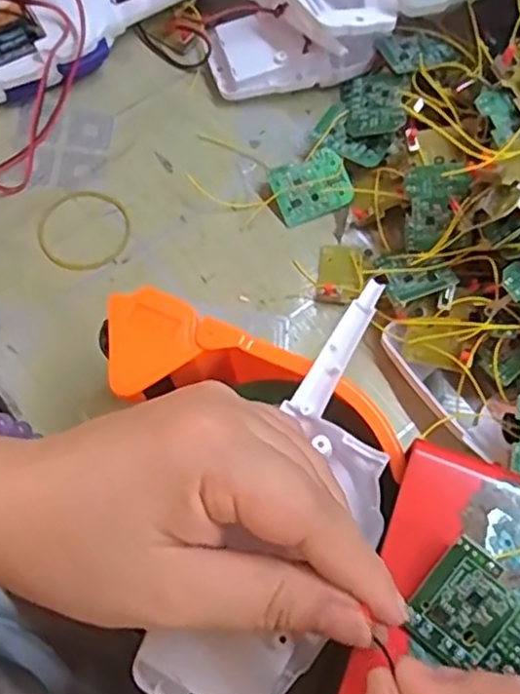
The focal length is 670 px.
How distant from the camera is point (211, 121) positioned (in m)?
0.400

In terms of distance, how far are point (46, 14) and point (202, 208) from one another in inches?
5.44

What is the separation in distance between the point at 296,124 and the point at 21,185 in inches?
6.34

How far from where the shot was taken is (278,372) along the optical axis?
278 mm

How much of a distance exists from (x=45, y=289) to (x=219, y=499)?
0.729 feet

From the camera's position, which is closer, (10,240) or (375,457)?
(375,457)

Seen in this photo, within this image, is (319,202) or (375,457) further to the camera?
(319,202)

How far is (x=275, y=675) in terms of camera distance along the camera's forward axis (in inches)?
8.89

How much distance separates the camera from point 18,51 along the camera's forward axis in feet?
1.274

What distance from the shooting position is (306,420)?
25.7 cm

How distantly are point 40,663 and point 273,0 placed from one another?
1.275 ft

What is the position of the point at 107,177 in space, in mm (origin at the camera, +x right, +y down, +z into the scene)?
(-86, -96, 387)

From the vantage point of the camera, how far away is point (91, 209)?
37.9cm

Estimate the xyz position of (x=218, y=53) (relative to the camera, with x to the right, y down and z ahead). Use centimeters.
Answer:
(-2.4, -17.5, 40.0)

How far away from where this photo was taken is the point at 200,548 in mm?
184

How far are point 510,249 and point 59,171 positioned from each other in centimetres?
25.0

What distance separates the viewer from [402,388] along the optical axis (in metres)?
0.344

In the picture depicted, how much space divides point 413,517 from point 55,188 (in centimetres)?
27.1

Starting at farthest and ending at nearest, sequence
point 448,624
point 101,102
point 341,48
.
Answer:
point 101,102, point 341,48, point 448,624

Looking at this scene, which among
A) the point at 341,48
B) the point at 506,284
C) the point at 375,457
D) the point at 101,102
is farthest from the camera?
the point at 101,102

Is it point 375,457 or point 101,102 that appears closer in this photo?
point 375,457

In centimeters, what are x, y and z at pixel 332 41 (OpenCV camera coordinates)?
(4.0, -16.7, 36.1)

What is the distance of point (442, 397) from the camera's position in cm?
33.6
